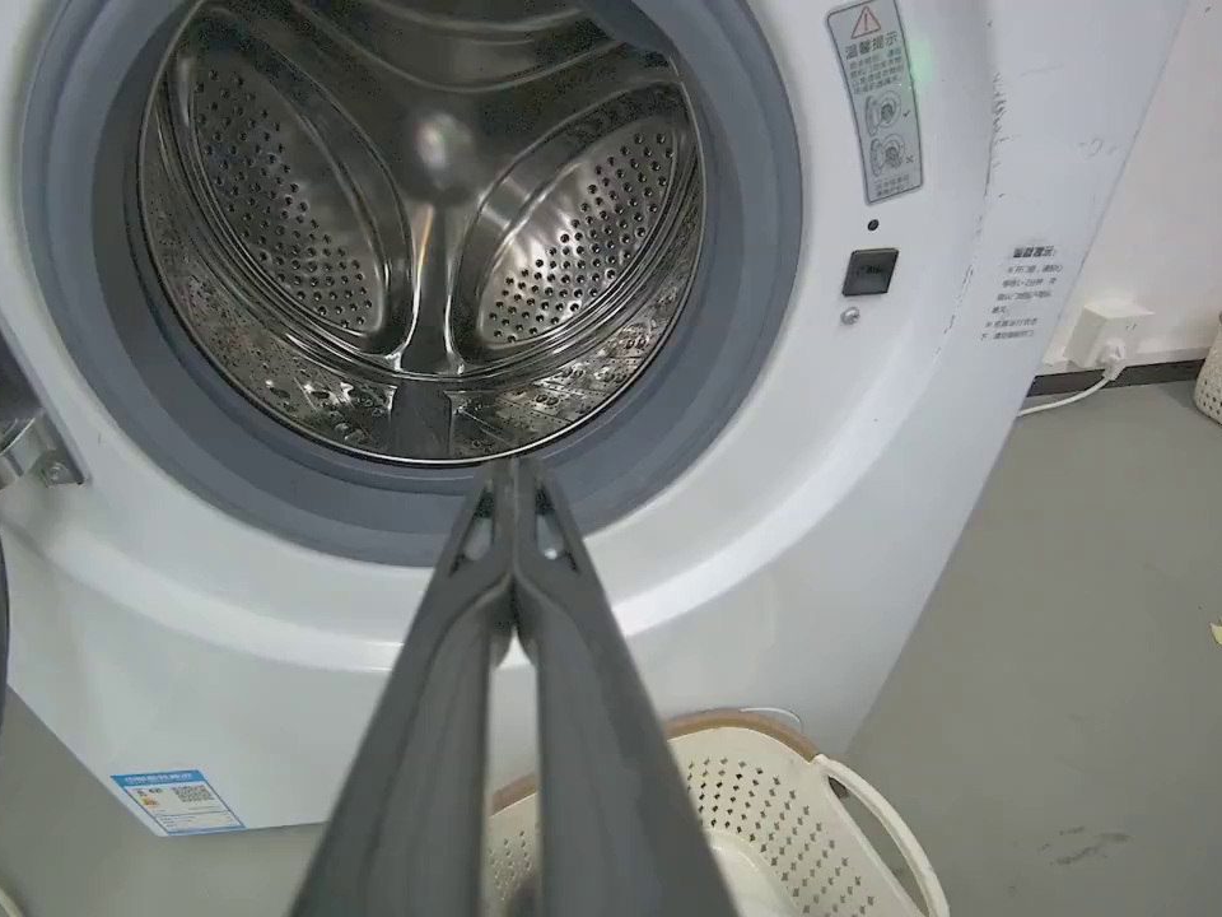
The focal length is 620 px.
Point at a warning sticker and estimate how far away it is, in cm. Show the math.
Pixel: (887, 84)
Opposite edges: (852, 106), (913, 92)
Span in pixels = sqrt((913 - 852)**2 + (106 - 92)**2) = 63 px
Real span ~ 2.6 cm
Distance from the camera = focal length * real span / span in pixels = 620 * 2.6 / 63 = 25.6 cm
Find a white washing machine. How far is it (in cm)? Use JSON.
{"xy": [209, 259], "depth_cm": 37.6}
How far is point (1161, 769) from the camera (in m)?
0.54
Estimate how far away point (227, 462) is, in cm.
33.4
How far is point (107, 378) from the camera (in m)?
0.29
